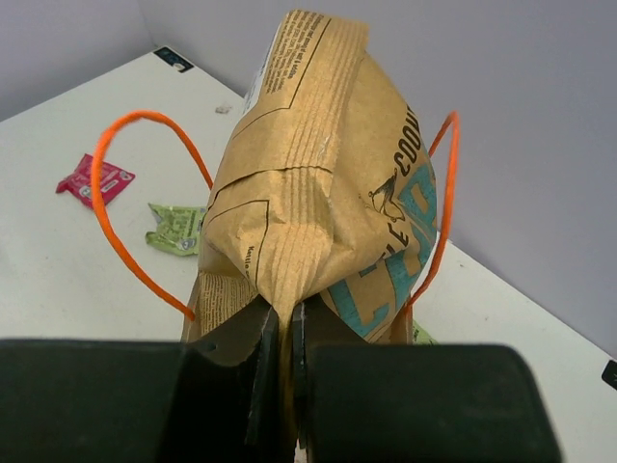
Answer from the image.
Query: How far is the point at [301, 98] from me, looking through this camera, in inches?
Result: 4.8 inches
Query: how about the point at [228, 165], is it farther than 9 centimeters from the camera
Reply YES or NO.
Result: YES
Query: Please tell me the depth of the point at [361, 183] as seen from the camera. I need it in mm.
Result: 118 millimeters
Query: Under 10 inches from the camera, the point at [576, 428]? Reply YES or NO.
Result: NO
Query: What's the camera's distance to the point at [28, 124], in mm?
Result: 691 millimeters
